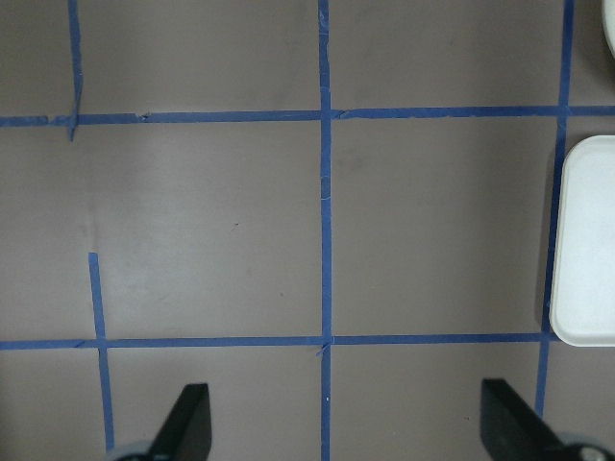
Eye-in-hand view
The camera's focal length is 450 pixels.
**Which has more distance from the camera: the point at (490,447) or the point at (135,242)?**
It's the point at (135,242).

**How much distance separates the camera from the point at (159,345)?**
The point at (159,345) sits about 49 centimetres away.

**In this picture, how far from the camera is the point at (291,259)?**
About 48 centimetres from the camera.

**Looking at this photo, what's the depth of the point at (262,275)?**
48 centimetres, roughly.

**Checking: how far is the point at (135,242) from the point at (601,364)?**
Around 53 centimetres, point to point.

